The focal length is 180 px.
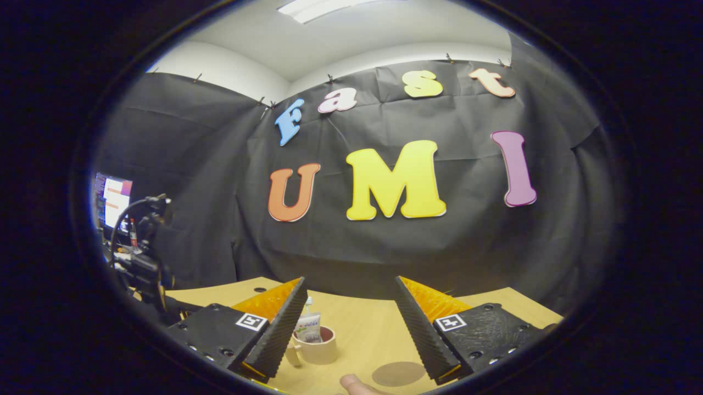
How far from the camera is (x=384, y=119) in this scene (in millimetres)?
735

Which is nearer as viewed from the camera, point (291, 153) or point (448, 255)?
point (448, 255)

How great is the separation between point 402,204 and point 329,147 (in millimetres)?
473

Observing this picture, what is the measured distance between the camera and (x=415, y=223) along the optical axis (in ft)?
1.87

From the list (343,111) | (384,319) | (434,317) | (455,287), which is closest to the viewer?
(434,317)

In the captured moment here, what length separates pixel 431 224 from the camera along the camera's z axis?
1.784 ft

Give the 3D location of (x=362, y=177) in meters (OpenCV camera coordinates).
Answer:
(0.037, -0.111, 0.696)

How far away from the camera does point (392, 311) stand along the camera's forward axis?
0.46 metres

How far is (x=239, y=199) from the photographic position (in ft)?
3.04

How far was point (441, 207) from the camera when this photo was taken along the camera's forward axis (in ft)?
1.78

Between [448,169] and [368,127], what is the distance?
42.7 cm

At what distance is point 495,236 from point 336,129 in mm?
883

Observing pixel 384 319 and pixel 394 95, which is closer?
pixel 384 319

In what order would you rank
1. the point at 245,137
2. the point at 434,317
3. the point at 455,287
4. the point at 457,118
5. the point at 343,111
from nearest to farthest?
the point at 434,317, the point at 455,287, the point at 457,118, the point at 343,111, the point at 245,137

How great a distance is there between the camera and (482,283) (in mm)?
430

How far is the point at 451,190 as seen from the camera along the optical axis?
53.7 centimetres

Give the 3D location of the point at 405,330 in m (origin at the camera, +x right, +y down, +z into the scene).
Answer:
(0.141, 0.401, 0.340)

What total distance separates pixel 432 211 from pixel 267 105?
64.64 inches

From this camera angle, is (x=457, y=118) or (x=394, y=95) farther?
(x=394, y=95)

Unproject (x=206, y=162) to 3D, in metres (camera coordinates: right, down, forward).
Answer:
(-0.924, -0.279, 0.780)

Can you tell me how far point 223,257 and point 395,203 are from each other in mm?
1008

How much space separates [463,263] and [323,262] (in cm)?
52.1

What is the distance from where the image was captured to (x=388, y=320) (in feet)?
1.35
